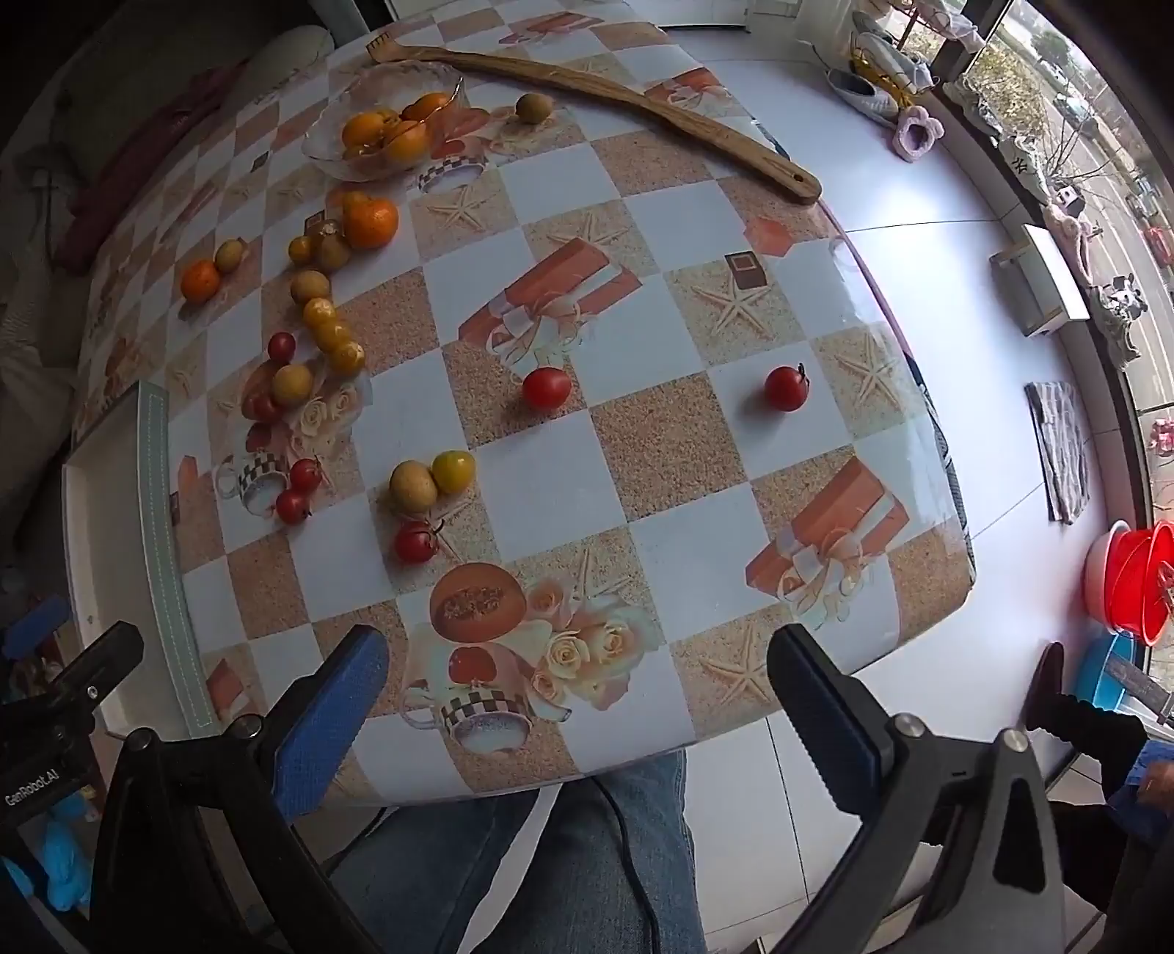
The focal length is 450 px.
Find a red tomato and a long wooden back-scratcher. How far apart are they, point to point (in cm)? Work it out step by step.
Red tomato: pixel (548, 385), depth ~ 21.8 cm
Long wooden back-scratcher: pixel (739, 147), depth ~ 22.4 cm
Offset in the image plane ~ 22.4 cm
Depth offset = 22.4 - 21.8 = 0.6 cm
Distance = sqrt(offset in the image plane**2 + depth offset**2) = sqrt(22.4**2 + 0.6**2) = 22.4 cm
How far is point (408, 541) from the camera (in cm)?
21.6
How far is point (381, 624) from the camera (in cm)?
23.2
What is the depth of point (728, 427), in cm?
22.5
